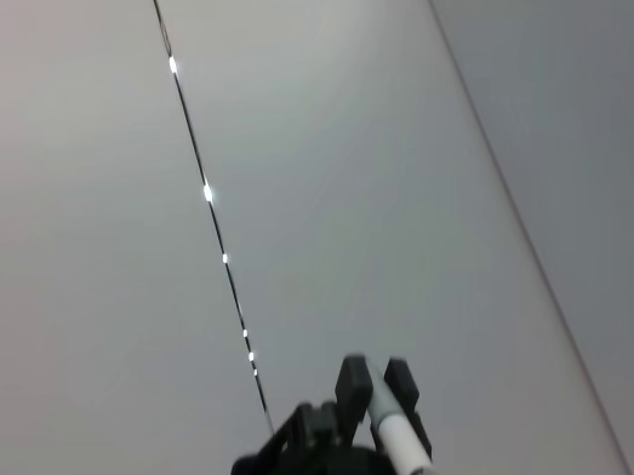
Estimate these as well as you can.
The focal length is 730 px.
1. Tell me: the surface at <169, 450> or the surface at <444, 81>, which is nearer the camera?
The surface at <169, 450>.
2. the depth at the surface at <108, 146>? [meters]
0.857 metres.
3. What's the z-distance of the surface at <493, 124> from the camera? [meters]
0.929 metres.
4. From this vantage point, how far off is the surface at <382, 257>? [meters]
0.883 metres.
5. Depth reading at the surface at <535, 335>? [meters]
0.873 metres.
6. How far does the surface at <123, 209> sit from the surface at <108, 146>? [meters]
0.081 metres.
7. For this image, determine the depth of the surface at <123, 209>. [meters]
0.837 metres.
